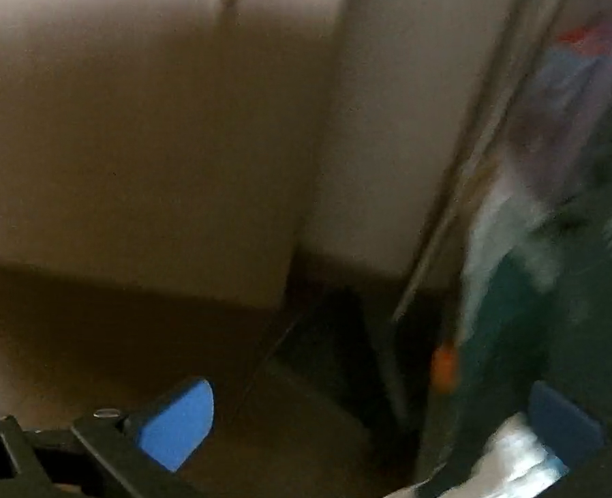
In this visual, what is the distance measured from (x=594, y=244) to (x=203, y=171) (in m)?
0.525

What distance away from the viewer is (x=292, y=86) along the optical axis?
2.000 feet

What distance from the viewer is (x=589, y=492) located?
0.058m

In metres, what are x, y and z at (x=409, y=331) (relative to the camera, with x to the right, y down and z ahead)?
(0.156, 0.125, 0.760)

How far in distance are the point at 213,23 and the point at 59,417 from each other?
588mm

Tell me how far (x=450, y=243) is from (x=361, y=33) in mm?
312

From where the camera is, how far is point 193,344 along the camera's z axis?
0.816 metres

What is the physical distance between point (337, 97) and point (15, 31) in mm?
473

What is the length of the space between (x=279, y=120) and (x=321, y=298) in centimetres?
35.2

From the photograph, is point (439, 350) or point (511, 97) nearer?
point (511, 97)

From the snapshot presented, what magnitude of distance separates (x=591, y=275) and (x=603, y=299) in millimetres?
30

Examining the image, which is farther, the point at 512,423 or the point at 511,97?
the point at 511,97

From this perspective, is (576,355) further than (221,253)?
No

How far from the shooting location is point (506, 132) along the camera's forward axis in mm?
579

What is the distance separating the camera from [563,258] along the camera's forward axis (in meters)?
0.401

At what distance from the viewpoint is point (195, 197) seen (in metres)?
0.732

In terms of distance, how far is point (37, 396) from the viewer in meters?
0.695

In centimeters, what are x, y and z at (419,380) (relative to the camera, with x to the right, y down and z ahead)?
(15.9, 18.8, 70.1)

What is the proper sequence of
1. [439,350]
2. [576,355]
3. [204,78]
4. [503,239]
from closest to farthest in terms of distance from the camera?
[576,355]
[503,239]
[204,78]
[439,350]

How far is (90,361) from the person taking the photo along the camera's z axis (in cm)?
75.7

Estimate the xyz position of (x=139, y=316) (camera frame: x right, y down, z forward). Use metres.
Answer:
(-0.288, 0.113, 0.841)

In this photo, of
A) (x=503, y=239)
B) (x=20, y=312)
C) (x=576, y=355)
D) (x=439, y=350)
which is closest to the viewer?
(x=576, y=355)

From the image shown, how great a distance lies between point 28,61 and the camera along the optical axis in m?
0.596
